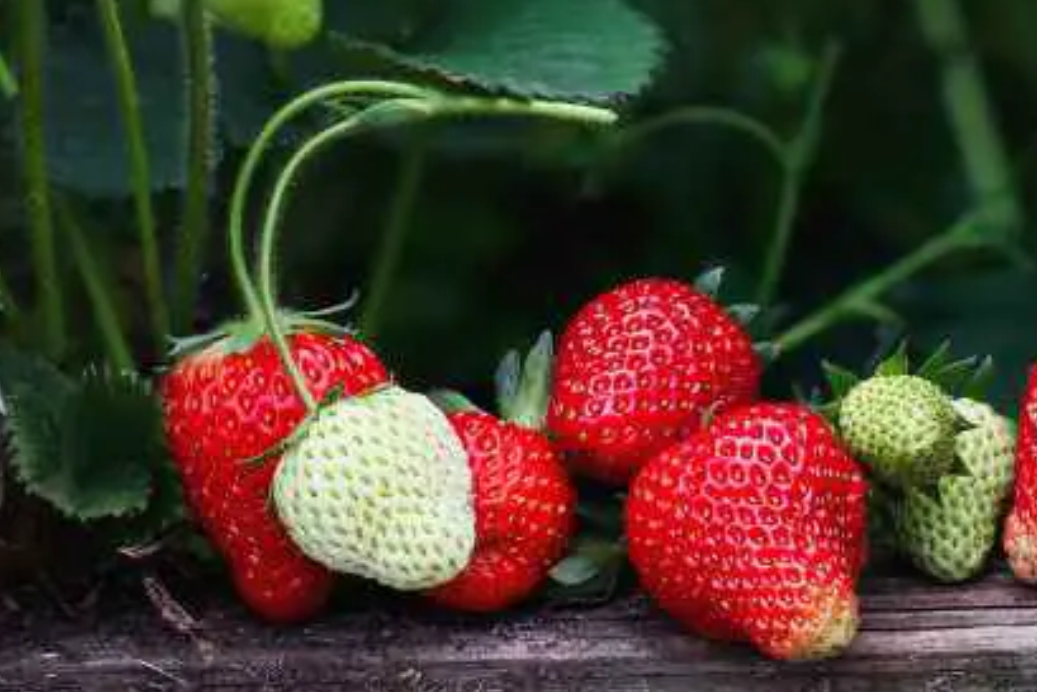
> With the gripper opened to 0.042 meters, will the ripe red strawberry at (242, 454) fit between the fingers? Answer yes or no.
Yes.
> From this vantage point, how far off is the thin green stem at (31, 125)? Tell me briefly.
Approximately 0.467 meters.
> From the thin green stem at (31, 125), how far is the ripe red strawberry at (242, 454)? Tell me briefly.
0.051 meters or so.
